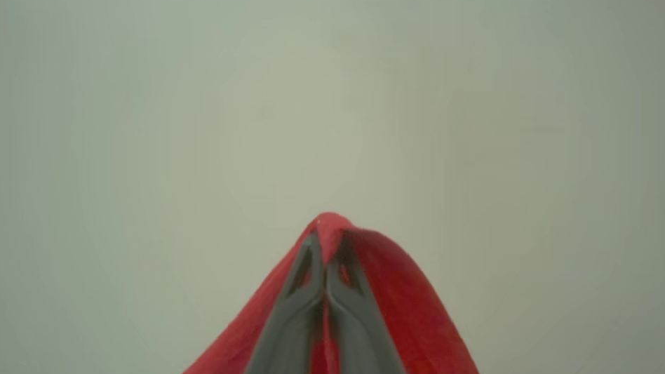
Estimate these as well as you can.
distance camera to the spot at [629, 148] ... 41.5 cm
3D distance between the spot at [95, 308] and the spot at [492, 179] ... 55.1 cm
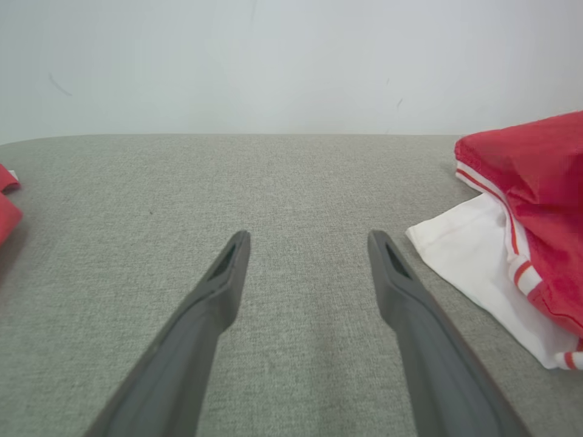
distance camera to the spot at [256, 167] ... 27.8 cm
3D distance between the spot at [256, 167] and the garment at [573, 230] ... 24.0 cm
